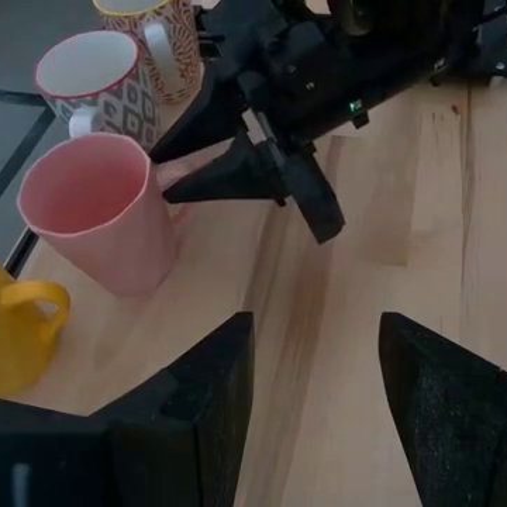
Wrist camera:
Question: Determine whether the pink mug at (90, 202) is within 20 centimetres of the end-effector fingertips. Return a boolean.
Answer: false

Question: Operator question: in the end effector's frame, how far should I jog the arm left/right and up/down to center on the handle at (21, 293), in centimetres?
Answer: left by 17.0, down by 5.9

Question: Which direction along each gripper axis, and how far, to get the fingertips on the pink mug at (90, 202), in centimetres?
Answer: left by 15.7, down by 2.2, forward by 24.0

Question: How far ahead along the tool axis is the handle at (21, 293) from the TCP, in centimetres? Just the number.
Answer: 15.4

